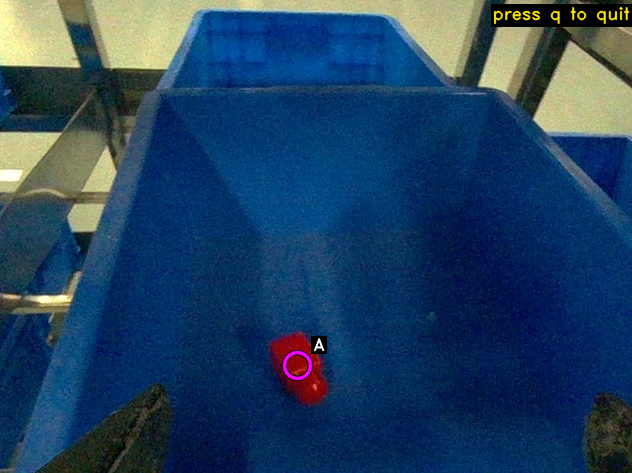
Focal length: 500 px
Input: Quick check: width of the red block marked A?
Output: 39 mm.
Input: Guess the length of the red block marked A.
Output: 63 mm.
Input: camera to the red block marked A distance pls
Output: 402 mm.
